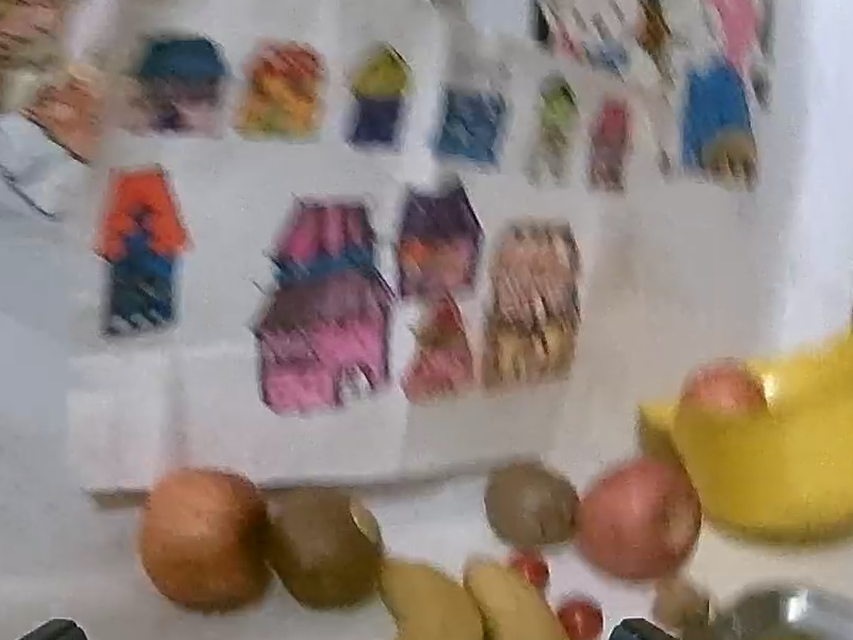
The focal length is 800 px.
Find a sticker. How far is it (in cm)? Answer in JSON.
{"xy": [140, 240], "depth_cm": 36.2}
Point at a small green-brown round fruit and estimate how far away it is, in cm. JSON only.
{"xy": [324, 539], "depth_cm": 37.2}
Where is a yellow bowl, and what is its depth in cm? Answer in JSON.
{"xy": [833, 447], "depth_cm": 40.9}
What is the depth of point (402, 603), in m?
0.357
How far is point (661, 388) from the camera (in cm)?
57.0
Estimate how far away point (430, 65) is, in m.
0.393
